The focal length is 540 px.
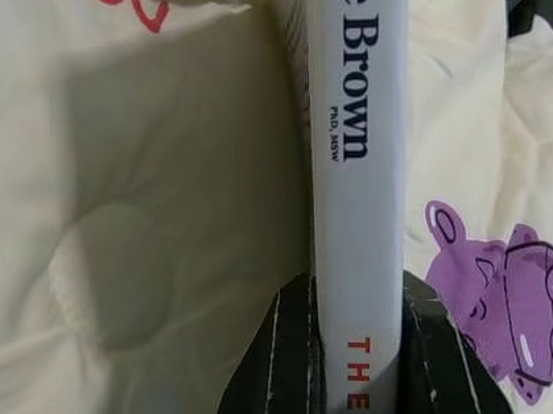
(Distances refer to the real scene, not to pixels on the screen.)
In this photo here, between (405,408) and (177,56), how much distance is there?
8.2cm

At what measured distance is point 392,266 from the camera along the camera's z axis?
0.233 ft

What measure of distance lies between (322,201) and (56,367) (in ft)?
0.18

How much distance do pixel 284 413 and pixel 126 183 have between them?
5.6 centimetres

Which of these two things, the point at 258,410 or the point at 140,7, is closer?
the point at 258,410

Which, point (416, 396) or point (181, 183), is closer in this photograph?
point (416, 396)

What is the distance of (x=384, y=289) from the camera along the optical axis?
72 mm

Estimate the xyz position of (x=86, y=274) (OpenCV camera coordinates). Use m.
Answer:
(-0.033, 0.012, 0.098)

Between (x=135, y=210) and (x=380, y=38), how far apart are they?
0.06m

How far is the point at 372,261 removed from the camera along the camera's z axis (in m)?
0.07

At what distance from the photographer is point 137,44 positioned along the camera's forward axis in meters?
0.11

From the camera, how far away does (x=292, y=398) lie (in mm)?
68

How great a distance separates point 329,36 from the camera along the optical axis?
0.07 m

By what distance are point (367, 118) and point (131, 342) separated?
0.06 m

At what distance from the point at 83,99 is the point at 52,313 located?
1.48 inches

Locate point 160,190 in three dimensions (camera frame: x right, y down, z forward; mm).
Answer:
(-23, -3, 110)

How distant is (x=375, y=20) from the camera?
0.217 ft

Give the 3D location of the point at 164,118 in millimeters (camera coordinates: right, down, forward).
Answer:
(-22, -18, 110)

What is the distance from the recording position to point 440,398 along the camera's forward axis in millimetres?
67

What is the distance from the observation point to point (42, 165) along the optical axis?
3.67 inches
